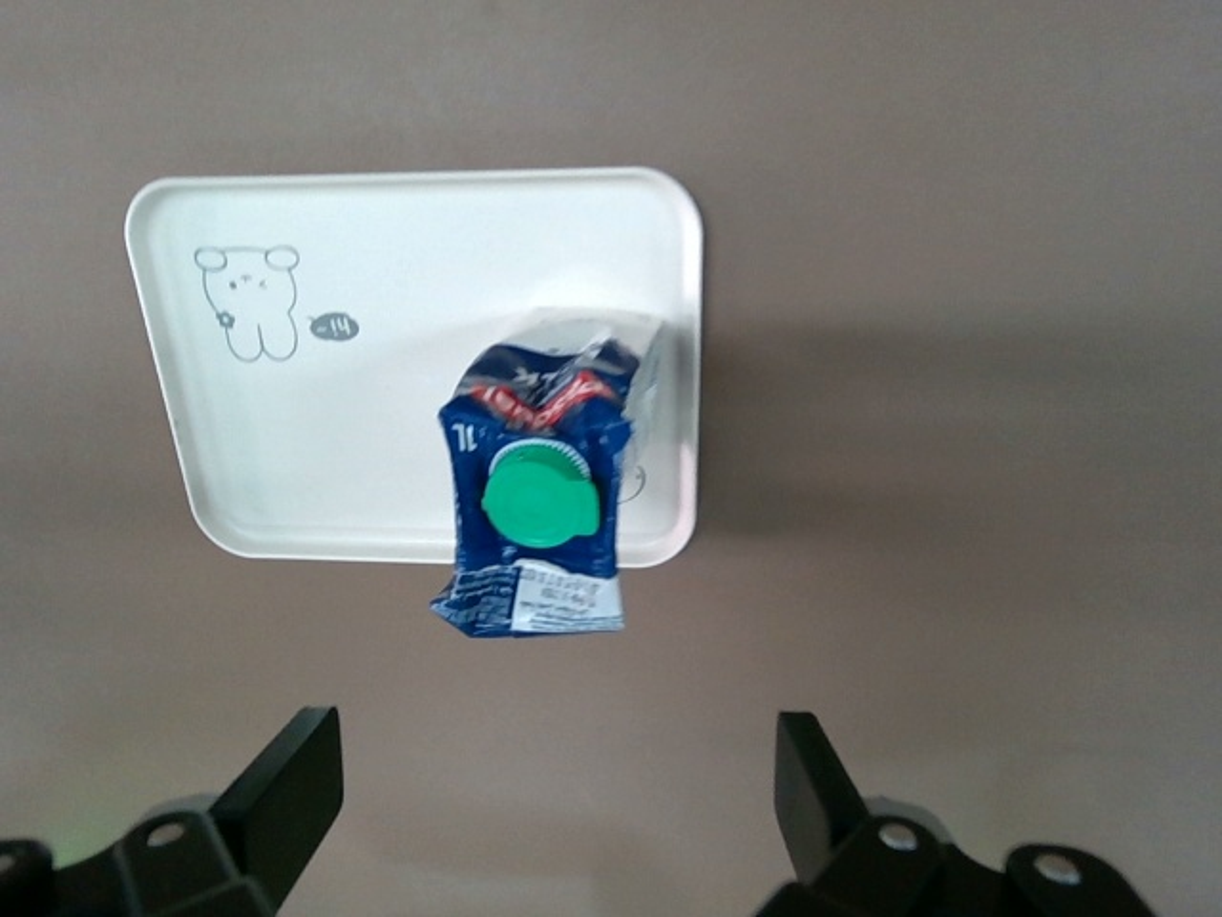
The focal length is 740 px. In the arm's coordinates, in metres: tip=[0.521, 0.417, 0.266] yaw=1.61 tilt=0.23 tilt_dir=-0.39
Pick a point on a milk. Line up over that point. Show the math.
Milk: pixel (545, 499)
Going straight down, the gripper lands at: (611, 529)
Gap right in the image ≈ -0.022 m
Gap up in the image ≈ 0.014 m
Image right, in the arm's axes = (cos(yaw), sin(yaw)) = (cos(1.61), sin(1.61)) = (-0.039, 0.999)
Image up, in the arm's axes = (-sin(yaw), cos(yaw)) = (-0.999, -0.039)
Move = gap right × image right + gap up × image up = -0.022 × (-0.039, 0.999) + 0.014 × (-0.999, -0.039) = (-0.013, -0.023) m
Target = tip + move = (0.521, 0.417) + (-0.013, -0.023) = (0.508, 0.394) m
Length of the move = √((-0.013)² + (-0.023)²) = 0.026 m
Lined up to begin with (within 0.02 m)? 0.026 ≥ 0.02, so no
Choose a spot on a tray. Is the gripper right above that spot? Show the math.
Tray: pixel (382, 421)
Going straight down, the gripper lands at: (611, 529)
Gap right in the image ≈ -0.149 m
Gap up in the image ≈ -0.006 m, after correcting for the viewing angle (in raw pixels, the point is above the landing spot)
Image right, in the arm's axes = (cos(yaw), sin(yaw)) = (cos(1.61), sin(1.61)) = (-0.039, 0.999)
Image up, in the arm's axes = (-sin(yaw), cos(yaw)) = (-0.999, -0.039)
Move = gap right × image right + gap up × image up = -0.149 × (-0.039, 0.999) + (-0.006) × (-0.999, -0.039) = (0.012, -0.149) m
Target = tip + move = (0.521, 0.417) + (0.012, -0.149) = (0.533, 0.268) m
Length of the move = √(0.012² + (-0.149)²) = 0.149 m
Lined up (within 0.02 m)? 0.149 ≥ 0.02, so no
